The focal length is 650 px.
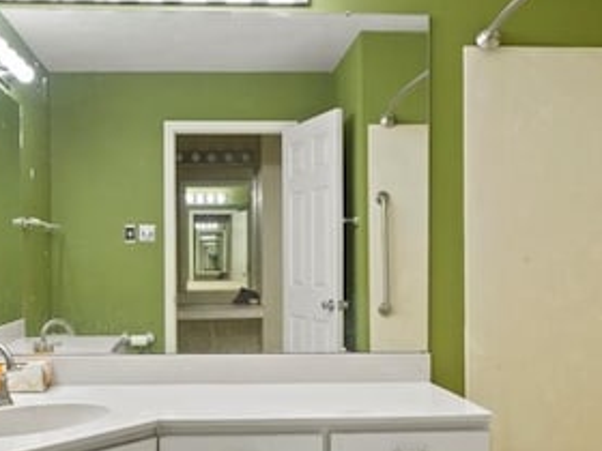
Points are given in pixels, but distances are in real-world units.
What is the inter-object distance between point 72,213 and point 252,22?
897 millimetres

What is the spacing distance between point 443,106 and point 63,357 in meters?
1.58

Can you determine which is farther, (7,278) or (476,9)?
(476,9)

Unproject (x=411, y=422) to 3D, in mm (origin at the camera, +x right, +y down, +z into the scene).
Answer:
(292, 538, 1782)

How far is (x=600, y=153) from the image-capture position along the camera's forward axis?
2.50 m

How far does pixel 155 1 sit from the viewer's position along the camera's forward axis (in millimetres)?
2250

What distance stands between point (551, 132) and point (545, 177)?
160mm

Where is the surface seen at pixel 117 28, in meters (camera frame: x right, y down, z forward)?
(-0.63, -0.66, 2.22)

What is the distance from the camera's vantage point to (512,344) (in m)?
2.38

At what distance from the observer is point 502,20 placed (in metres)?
2.31

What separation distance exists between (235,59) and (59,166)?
0.71 m

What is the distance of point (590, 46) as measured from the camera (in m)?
2.55

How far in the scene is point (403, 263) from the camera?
234 cm

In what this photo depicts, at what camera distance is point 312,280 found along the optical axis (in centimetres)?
227

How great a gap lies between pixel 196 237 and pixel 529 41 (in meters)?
1.36

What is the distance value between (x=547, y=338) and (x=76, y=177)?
1740mm

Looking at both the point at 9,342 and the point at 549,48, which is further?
the point at 549,48

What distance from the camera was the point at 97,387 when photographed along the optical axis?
2.06m

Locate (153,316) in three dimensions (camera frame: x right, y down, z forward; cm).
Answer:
(-51, 32, 218)

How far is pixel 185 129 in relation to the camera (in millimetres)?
2255
